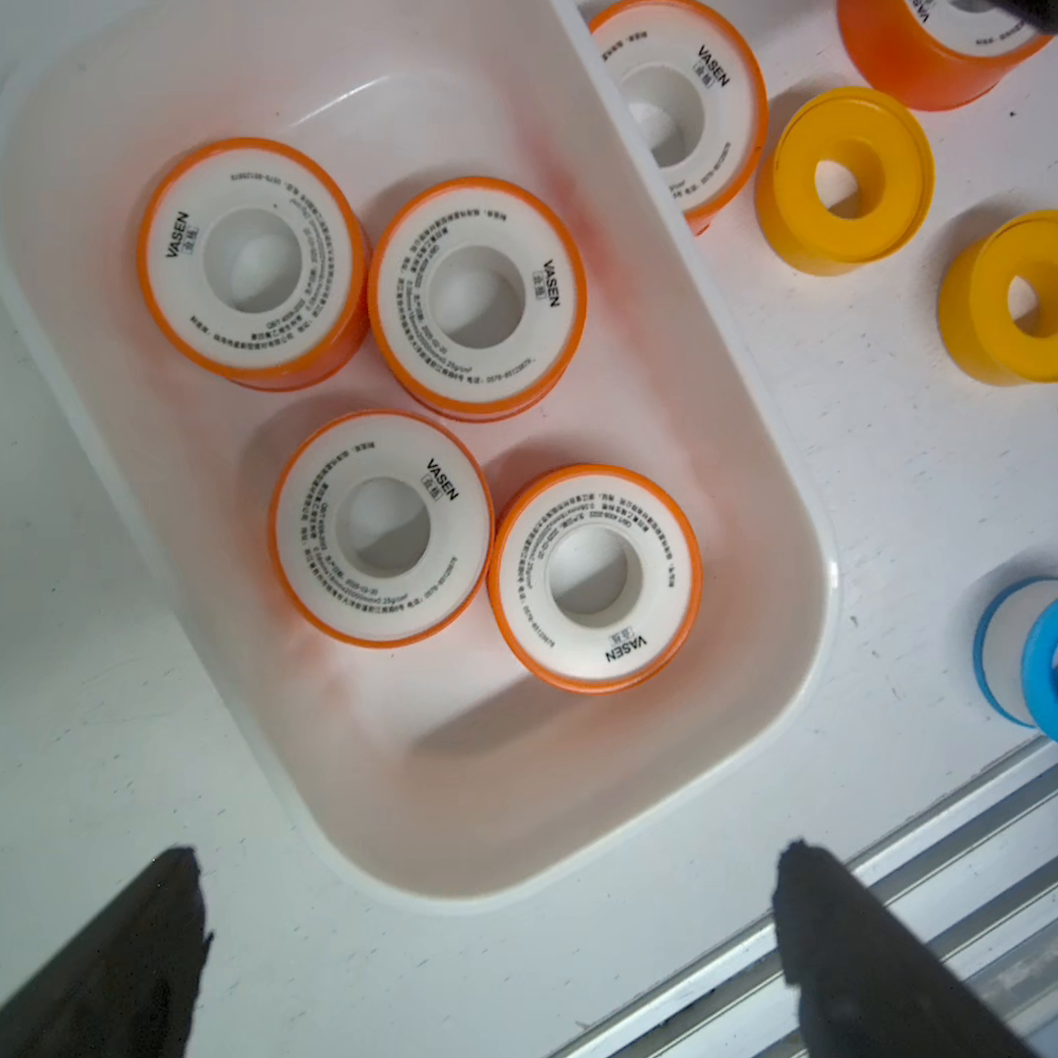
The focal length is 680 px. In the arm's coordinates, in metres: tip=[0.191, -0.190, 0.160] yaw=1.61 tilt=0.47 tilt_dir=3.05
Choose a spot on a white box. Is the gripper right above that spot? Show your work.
White box: at (352, 57)
Going straight down, the gripper lands at: (488, 646)
Gap right in the picture ≈ -0.045 m
Gap up in the picture ≈ 0.187 m
Picture right, in the arm's axes = (cos(yaw), sin(yaw)) = (cos(1.61), sin(1.61)) = (-0.039, 0.999)
Picture up, in the arm's axes = (-sin(yaw), cos(yaw)) = (-0.999, -0.039)
Move = gap right × picture right + gap up × picture up = -0.045 × (-0.039, 0.999) + 0.187 × (-0.999, -0.039) = (-0.185, -0.052) m
Target = tip + move = (0.191, -0.190) + (-0.185, -0.052) = (0.006, -0.242) m
Distance to move = √((-0.185)² + (-0.052)²) = 0.192 m
Lined up (within 0.02 m)? 0.192 ≥ 0.02, so no
